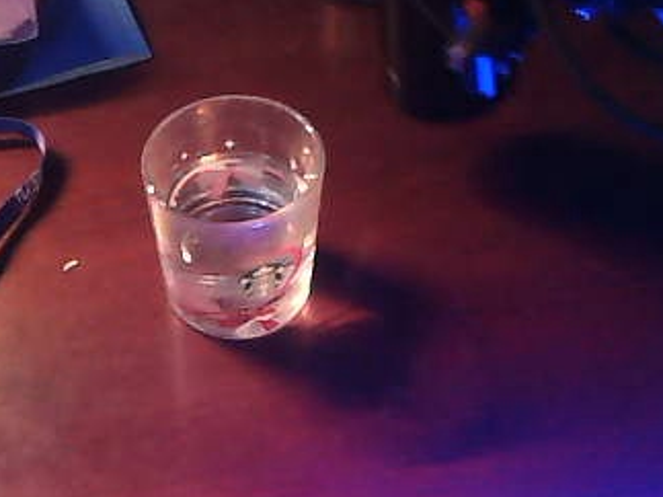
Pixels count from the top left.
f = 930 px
Operator: The cup: which way does the thermos have to move to get there, right or left?
Robot: Left
Operator: quick one: in the image, would the thermos go down or up to get to the cup?
Robot: Down
Operator: Do you think the cup is narrow enough for the gripper fingers if they open to 3.2 centimeters? (Y/N)
Robot: N
